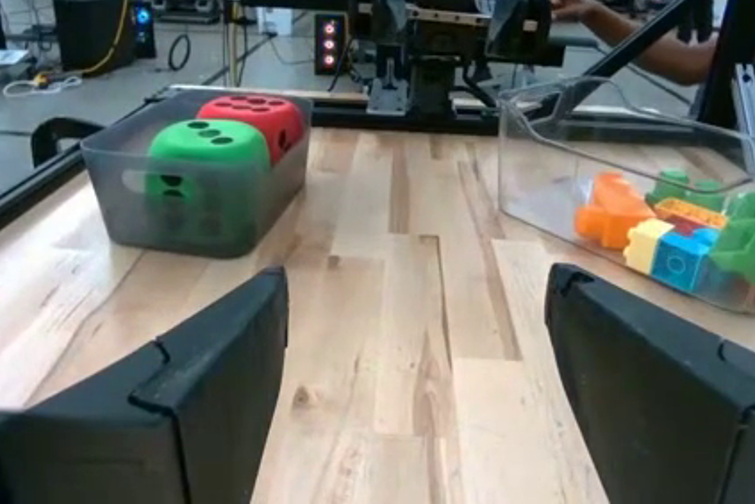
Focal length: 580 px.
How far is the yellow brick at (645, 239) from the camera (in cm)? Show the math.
Real span ~ 4.1 cm
Opposite edges: (631, 267), (656, 219)
Span in the image = sqrt((656 - 631)**2 + (267 - 219)**2) = 54 px
Depth = focal length * real span / span in the image = 580 * 4.1 / 54 = 44.0 cm
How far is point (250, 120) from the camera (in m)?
0.493
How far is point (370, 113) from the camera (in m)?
0.744
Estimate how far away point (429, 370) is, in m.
0.339
